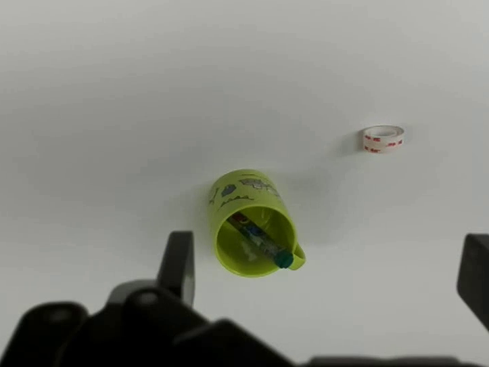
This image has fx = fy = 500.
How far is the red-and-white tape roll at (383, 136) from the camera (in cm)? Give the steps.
Actual size ≈ 4.2 cm
Opposite edges: (363, 139), (404, 139)
Size in the image = 404 - 363 = 41 px
Distance = focal length · actual size / size in the image = 500 · 4.2 / 41 = 51.2 cm
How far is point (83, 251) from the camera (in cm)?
58.6
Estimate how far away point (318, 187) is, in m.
0.588
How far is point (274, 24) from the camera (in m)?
0.505
